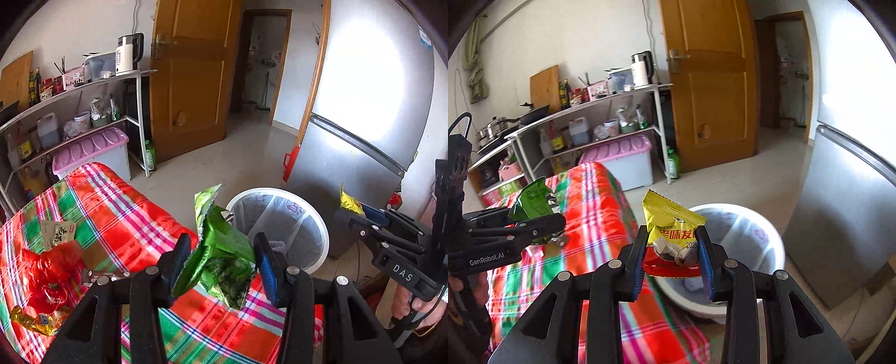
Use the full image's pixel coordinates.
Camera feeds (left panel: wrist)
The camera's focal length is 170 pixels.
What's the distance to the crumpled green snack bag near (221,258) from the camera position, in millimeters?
About 93mm.
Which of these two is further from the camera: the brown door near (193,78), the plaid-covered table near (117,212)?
The brown door.
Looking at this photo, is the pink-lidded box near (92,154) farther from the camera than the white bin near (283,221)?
Yes.
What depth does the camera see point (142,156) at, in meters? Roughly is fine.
About 1.07m.
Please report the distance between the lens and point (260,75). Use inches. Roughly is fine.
About 110in.
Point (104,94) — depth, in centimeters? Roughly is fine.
About 76cm.
